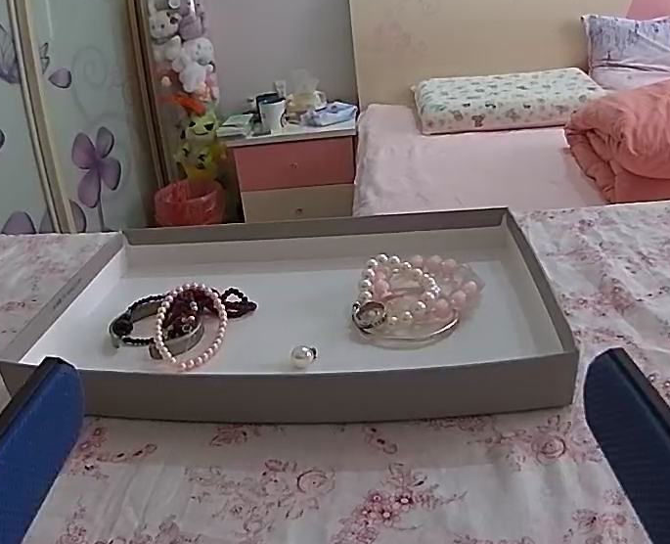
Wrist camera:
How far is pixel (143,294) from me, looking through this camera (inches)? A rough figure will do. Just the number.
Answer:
18
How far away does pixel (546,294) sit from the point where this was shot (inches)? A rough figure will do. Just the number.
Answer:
14
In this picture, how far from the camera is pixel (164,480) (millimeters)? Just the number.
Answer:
277
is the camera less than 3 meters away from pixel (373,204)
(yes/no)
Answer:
Yes.
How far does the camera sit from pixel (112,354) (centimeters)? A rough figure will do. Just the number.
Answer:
38
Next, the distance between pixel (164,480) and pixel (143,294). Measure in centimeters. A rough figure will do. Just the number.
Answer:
21
